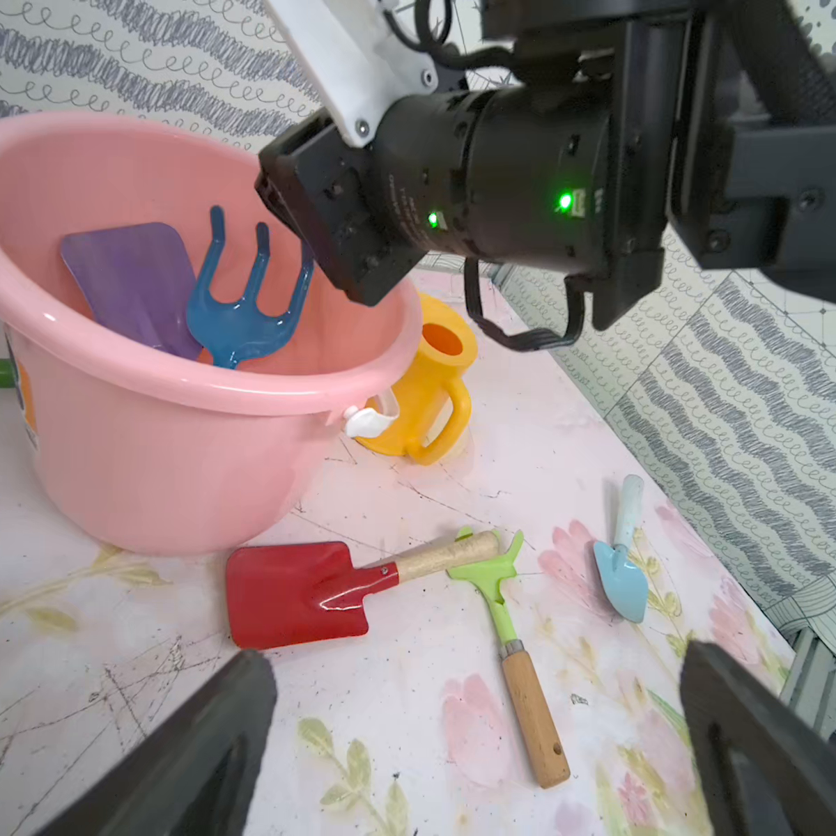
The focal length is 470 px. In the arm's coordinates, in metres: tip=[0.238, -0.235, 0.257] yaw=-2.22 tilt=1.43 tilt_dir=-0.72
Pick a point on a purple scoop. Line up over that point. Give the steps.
Purple scoop: at (131, 268)
Going straight down, the gripper lands: below the picture
Error right in the picture ≈ -0.188 m
Error up in the picture ≈ 0.238 m
Picture right, in the arm's axes = (cos(yaw), sin(yaw)) = (cos(-2.22), sin(-2.22)) = (-0.605, -0.797)
Picture up, in the arm's axes = (-sin(yaw), cos(yaw)) = (0.797, -0.605)
Move = error right × picture right + error up × picture up = -0.188 × (-0.605, -0.797) + 0.238 × (0.797, -0.605) = (0.303, 0.006) m
Target = tip + move = (0.238, -0.235) + (0.303, 0.006) = (0.541, -0.229) m
Distance to move = √(0.303² + 0.006²) = 0.303 m
Lined up to begin with (within 0.02 m)? 0.303 ≥ 0.02, so no
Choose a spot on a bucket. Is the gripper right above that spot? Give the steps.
Bucket: at (177, 457)
Going straight down, the gripper lands: below the picture
Error right in the picture ≈ -0.102 m
Error up in the picture ≈ 0.116 m
Picture right, in the arm's axes = (cos(yaw), sin(yaw)) = (cos(-2.22), sin(-2.22)) = (-0.605, -0.797)
Picture up, in the arm's axes = (-sin(yaw), cos(yaw)) = (0.797, -0.605)
Move = error right × picture right + error up × picture up = -0.102 × (-0.605, -0.797) + 0.116 × (0.797, -0.605) = (0.154, 0.011) m
Target = tip + move = (0.238, -0.235) + (0.154, 0.011) = (0.392, -0.224) m
Distance to move = √(0.154² + 0.011²) = 0.154 m
Lined up (within 0.02 m)? 0.154 ≥ 0.02, so no
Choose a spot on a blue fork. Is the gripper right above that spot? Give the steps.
Blue fork: at (242, 335)
Going straight down, the gripper lands: below the picture
Error right in the picture ≈ -0.118 m
Error up in the picture ≈ 0.240 m
Picture right, in the arm's axes = (cos(yaw), sin(yaw)) = (cos(-2.22), sin(-2.22)) = (-0.605, -0.797)
Picture up, in the arm's axes = (-sin(yaw), cos(yaw)) = (0.797, -0.605)
Move = error right × picture right + error up × picture up = -0.118 × (-0.605, -0.797) + 0.240 × (0.797, -0.605) = (0.263, -0.051) m
Target = tip + move = (0.238, -0.235) + (0.263, -0.051) = (0.501, -0.286) m
Distance to move = √(0.263² + (-0.051)²) = 0.268 m
Lined up (within 0.02 m)? 0.268 ≥ 0.02, so no
